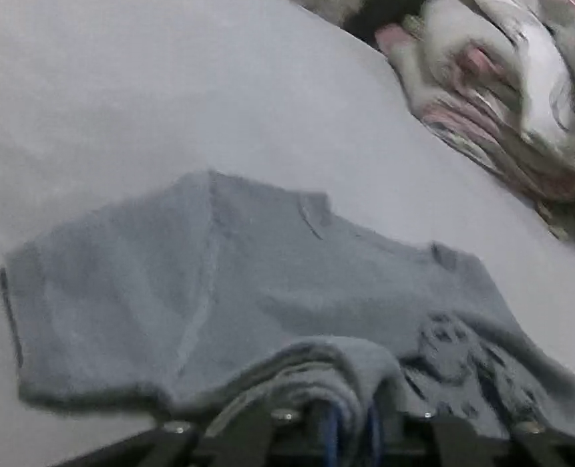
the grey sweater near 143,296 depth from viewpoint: 0.26 m.
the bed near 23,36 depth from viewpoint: 0.41 m.
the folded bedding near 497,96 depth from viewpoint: 1.07 m.
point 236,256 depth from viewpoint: 0.33 m.
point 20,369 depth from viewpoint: 0.19 m.
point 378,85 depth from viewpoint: 1.10 m.
